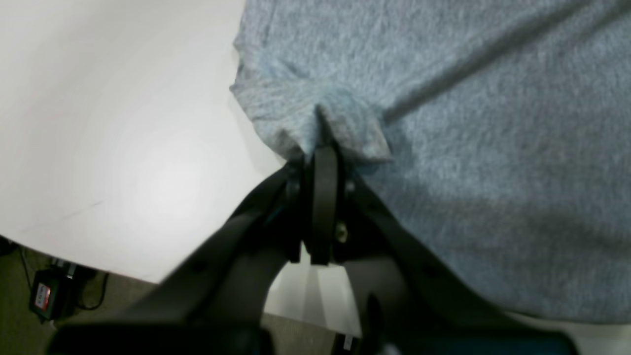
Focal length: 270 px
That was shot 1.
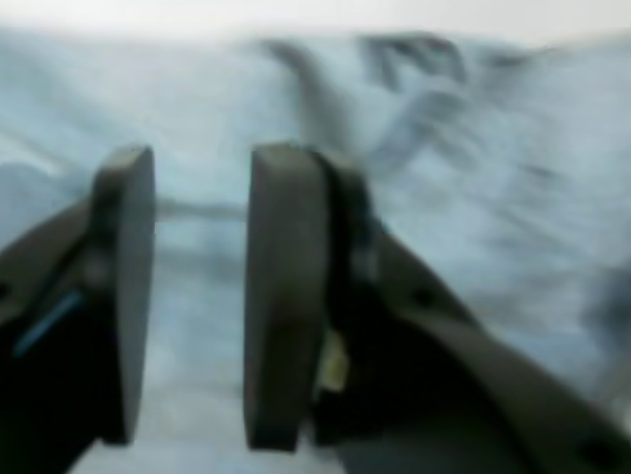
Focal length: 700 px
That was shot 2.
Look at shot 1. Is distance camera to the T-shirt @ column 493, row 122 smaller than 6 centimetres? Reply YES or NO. NO.
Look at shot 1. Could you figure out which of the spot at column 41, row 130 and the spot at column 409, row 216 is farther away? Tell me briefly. It's the spot at column 41, row 130.
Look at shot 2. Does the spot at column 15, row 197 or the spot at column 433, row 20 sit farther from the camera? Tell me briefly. It would be the spot at column 433, row 20.
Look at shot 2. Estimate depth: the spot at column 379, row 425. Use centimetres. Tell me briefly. Roughly 9.3 centimetres from the viewpoint.
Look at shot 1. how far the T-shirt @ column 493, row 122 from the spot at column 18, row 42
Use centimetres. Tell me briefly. Best guess: 29.3 centimetres.
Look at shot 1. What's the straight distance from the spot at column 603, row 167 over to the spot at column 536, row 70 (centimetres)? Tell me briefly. Around 5.5 centimetres, point to point.
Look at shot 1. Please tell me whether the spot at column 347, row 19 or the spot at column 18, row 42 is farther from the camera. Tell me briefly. Looks like the spot at column 18, row 42.
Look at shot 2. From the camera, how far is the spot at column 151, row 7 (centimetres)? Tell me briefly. The spot at column 151, row 7 sits about 18.7 centimetres away.
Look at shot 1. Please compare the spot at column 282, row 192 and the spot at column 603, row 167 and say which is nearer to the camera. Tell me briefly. The closer one is the spot at column 282, row 192.
